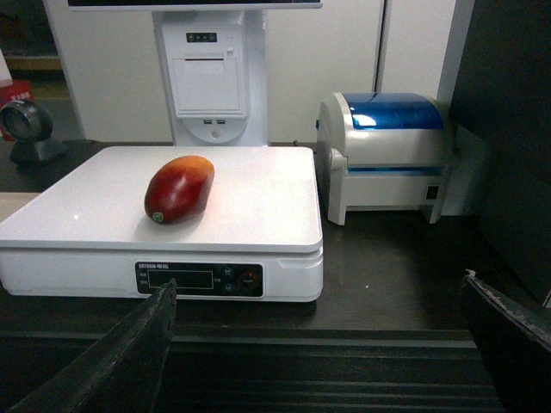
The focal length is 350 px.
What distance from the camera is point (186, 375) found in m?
0.396

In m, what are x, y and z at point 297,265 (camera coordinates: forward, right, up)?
(0.352, 0.017, -0.052)

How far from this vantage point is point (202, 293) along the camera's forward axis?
360 millimetres

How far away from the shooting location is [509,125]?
360 millimetres

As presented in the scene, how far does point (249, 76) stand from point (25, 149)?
1.742ft

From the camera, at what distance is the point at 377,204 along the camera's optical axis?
0.520m

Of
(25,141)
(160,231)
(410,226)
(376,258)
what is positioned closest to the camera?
(160,231)

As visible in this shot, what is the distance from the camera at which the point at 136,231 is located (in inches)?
14.32

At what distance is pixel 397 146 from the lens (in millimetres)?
465

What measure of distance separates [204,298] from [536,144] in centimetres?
35.4

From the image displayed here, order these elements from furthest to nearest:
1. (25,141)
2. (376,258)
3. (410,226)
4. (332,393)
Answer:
(25,141) → (410,226) → (376,258) → (332,393)

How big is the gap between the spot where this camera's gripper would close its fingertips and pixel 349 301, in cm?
31.5

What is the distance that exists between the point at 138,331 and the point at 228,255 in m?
0.274

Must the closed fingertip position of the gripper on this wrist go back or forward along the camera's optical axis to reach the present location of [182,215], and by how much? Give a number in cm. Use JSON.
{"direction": "forward", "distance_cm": 24.7}

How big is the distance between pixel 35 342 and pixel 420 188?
51.5 cm

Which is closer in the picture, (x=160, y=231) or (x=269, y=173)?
(x=160, y=231)

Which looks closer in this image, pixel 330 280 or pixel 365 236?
pixel 330 280

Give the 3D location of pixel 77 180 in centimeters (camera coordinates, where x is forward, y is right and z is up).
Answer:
(47.7, -28.1, 4.7)

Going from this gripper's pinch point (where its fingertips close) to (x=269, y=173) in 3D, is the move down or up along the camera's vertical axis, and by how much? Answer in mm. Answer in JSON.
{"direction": "up", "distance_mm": 81}

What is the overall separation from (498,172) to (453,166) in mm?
58

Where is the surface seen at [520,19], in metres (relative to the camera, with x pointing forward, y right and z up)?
(0.345, 0.238, 0.195)

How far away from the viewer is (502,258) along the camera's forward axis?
464 mm

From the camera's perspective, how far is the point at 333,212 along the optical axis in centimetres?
53.2

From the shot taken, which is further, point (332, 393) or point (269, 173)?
point (269, 173)

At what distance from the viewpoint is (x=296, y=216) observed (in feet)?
1.280

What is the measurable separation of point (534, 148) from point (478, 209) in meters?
0.244

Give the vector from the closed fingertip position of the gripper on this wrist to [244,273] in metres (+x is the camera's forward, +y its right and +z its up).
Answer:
(0.251, -0.045, -0.037)
